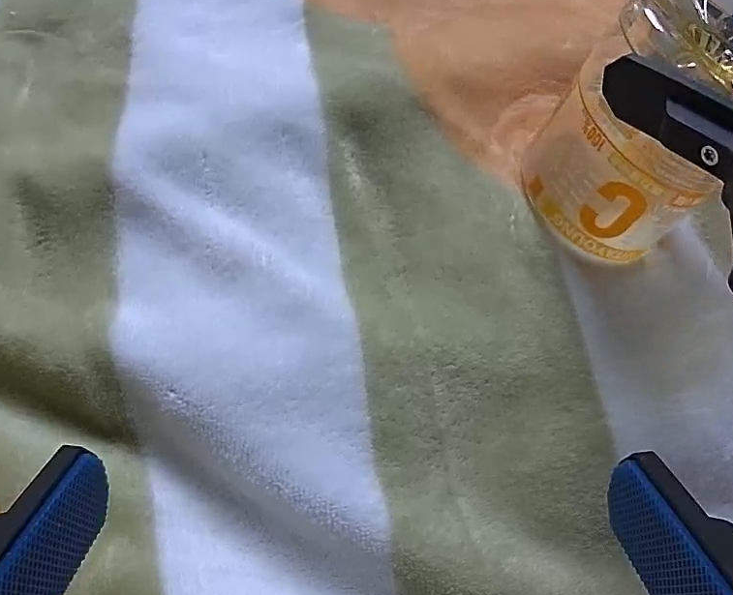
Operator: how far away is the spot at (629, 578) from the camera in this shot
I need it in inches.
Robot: 5.9 inches
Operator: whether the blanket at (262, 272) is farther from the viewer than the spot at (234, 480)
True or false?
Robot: true
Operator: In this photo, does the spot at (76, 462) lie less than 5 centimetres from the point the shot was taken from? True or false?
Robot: false
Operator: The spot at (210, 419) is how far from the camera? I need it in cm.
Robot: 14.9 centimetres
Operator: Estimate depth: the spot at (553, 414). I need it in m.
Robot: 0.168 metres
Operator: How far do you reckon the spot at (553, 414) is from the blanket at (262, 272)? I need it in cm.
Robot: 9.4 centimetres
